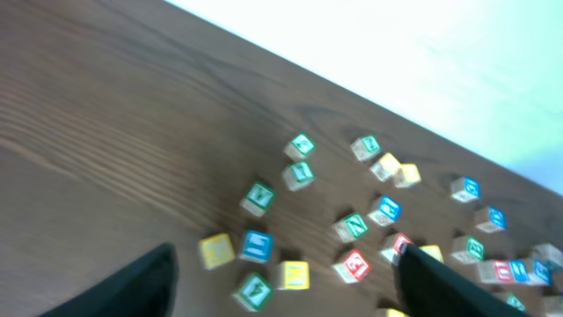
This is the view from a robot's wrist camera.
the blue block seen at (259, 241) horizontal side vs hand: left
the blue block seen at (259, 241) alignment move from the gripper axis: 29 mm left, 167 mm down
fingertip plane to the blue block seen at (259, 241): 192 mm
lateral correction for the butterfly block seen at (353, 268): 89 mm right
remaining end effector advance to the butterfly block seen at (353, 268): 194 mm
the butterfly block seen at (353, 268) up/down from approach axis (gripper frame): 212 mm down
